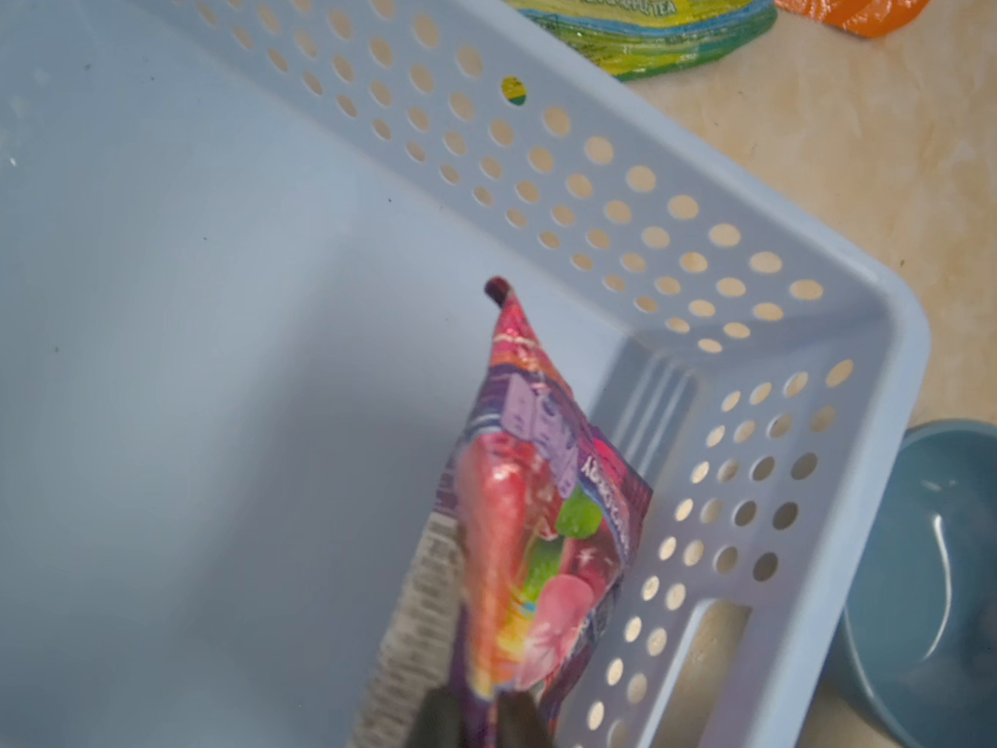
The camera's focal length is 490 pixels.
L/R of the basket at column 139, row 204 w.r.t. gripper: Left
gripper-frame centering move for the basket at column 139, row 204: 11.6 centimetres left, then 7.3 centimetres up
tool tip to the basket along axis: 12.9 centimetres
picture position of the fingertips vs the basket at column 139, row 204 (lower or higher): Lower
